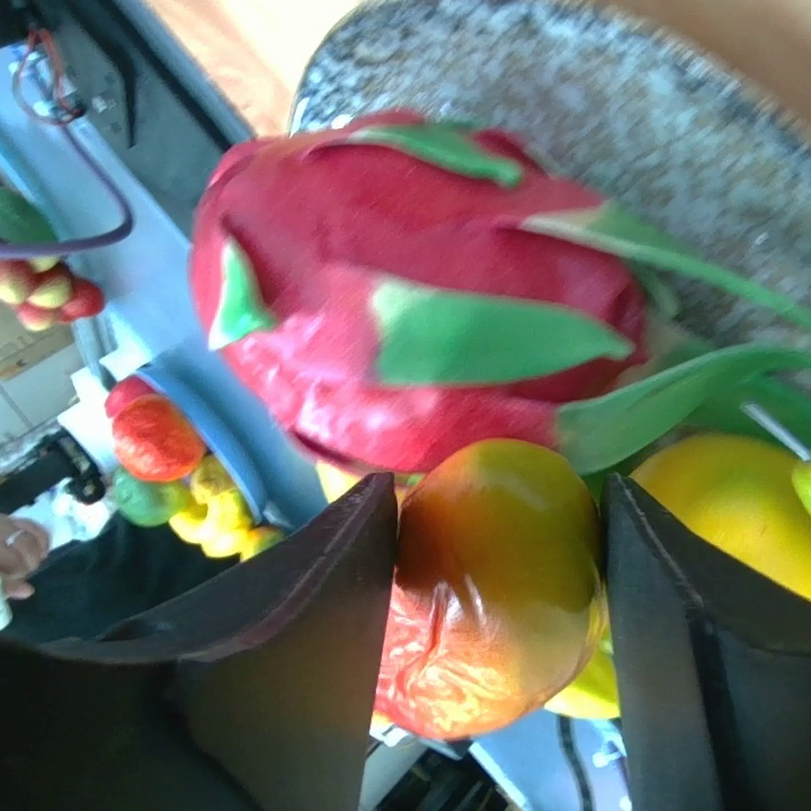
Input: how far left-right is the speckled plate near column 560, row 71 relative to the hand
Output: right 0.6 in
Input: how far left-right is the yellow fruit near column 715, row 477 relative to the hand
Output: right 2.0 in
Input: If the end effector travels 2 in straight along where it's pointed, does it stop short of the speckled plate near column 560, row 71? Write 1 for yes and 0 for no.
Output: 1
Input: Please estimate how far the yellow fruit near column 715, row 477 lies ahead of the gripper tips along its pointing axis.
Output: 0.4 in
